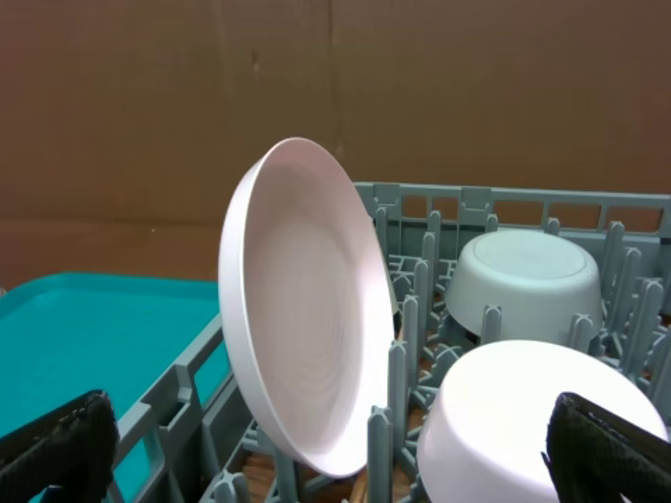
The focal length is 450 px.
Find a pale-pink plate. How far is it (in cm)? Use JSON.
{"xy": [304, 291], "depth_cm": 27.1}
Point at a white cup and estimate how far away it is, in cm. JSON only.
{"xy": [524, 271], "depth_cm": 32.0}
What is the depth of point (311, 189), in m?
0.279
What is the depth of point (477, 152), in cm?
54.6
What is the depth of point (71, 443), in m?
0.080
